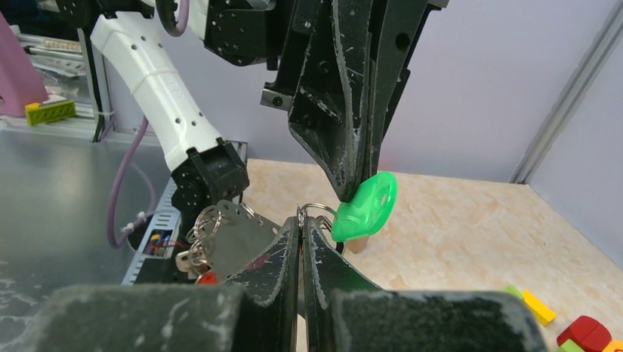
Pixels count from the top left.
more distant of the spot at (180, 267) / the spot at (612, 62) = spot at (612, 62)
nearest pick (the spot at (185, 33), the spot at (252, 11)) = spot at (252, 11)
true distance the spot at (309, 183) to the spot at (612, 62) (cm) = 68.3
more distant: the spot at (97, 105) or the spot at (507, 163) = spot at (507, 163)
